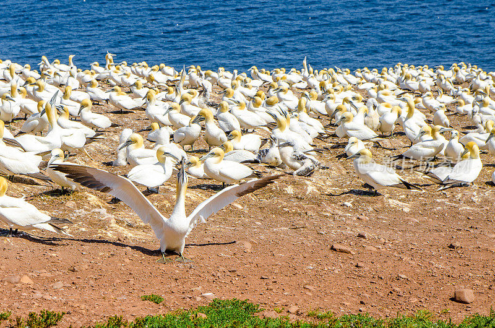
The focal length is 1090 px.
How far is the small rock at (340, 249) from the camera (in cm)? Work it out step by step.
Edges: (330, 247), (352, 253)
Actual span ~ 27.1 cm
Span in the image = sqrt((352 - 330)**2 + (253 - 247)**2) = 23 px
Depth = focal length * actual span / span in the image = 1090 * 27.1 / 23 = 1284.3 cm
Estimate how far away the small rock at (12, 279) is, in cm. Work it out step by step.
Edges: (5, 279), (20, 279)
Actual span ~ 13.5 cm
Span in the image = 20 - 5 = 15 px
Depth = focal length * actual span / span in the image = 1090 * 13.5 / 15 = 981.0 cm
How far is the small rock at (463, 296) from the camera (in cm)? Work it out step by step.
Edges: (454, 295), (474, 295)
Actual span ~ 19.6 cm
Span in the image = 474 - 454 = 20 px
Depth = focal length * actual span / span in the image = 1090 * 19.6 / 20 = 1068.2 cm
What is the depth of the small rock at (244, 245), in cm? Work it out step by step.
Edges: (235, 241), (251, 248)
Actual span ~ 21.7 cm
Span in the image = sqrt((251 - 235)**2 + (248 - 241)**2) = 17 px
Depth = focal length * actual span / span in the image = 1090 * 21.7 / 17 = 1391.4 cm
